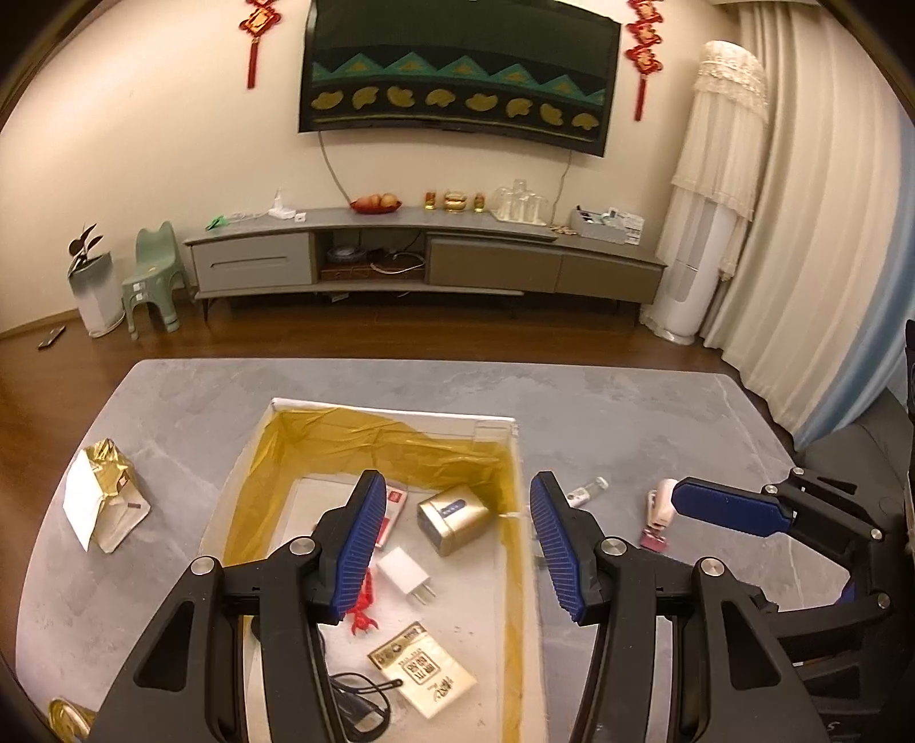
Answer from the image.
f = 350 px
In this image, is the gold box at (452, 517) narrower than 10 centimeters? Yes.
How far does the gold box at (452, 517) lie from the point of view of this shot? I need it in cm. 29.8
